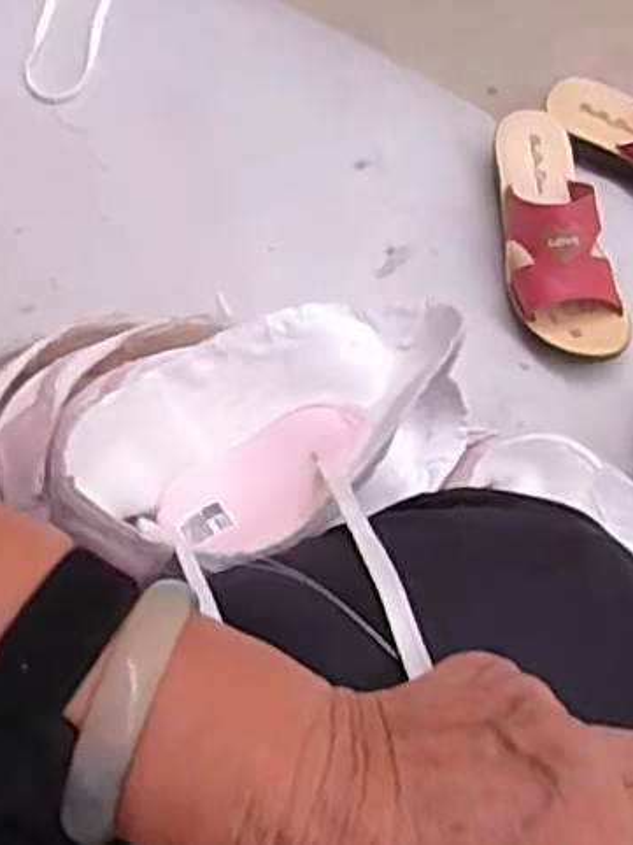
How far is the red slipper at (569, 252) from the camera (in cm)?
84.0
